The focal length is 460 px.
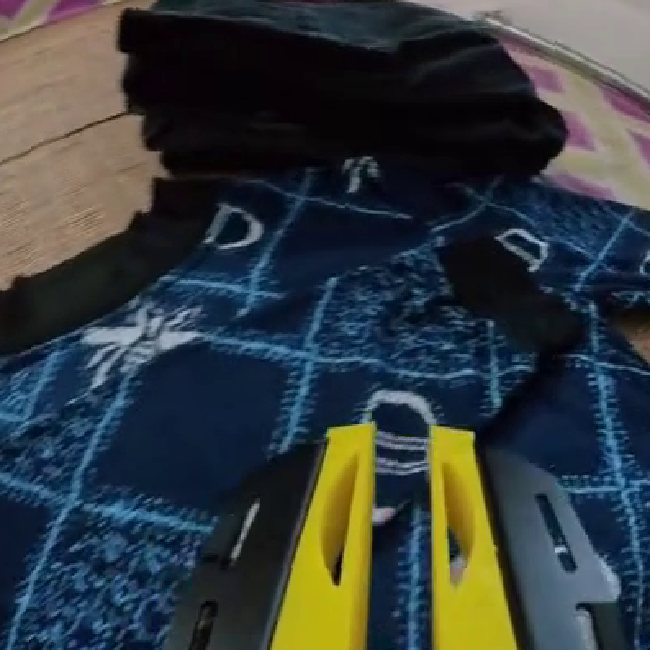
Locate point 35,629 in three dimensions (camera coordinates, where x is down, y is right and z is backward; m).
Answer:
(0.135, -0.150, -0.169)

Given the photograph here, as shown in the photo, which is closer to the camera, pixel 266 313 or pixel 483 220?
pixel 266 313

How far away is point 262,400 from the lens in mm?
258

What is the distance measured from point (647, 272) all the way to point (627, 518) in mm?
263

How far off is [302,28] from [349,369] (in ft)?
1.035

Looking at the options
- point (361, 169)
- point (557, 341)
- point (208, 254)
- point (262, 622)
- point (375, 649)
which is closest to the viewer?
point (262, 622)

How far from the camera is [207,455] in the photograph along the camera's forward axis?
0.235 m

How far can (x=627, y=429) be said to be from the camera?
0.775ft

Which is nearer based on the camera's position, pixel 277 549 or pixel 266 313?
pixel 277 549

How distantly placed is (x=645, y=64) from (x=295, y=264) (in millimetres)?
1044

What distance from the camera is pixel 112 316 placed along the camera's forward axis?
0.995 feet

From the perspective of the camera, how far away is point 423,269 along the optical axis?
0.335 metres

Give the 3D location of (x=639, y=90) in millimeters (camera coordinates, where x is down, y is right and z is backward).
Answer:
(-561, 655, -815)

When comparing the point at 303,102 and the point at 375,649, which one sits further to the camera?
the point at 303,102

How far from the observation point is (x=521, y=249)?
1.178ft

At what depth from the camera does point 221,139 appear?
40.1 centimetres

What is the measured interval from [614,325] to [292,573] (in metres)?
0.333

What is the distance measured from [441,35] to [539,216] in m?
0.214

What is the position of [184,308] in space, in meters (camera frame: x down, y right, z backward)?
(-0.013, -0.095, -0.308)

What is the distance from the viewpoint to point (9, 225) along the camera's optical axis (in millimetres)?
404

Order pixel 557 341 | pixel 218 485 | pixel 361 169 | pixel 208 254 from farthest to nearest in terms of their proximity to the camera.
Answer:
pixel 361 169 > pixel 208 254 > pixel 557 341 > pixel 218 485

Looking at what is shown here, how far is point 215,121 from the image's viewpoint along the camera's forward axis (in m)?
0.397

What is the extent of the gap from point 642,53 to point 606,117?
1.127ft
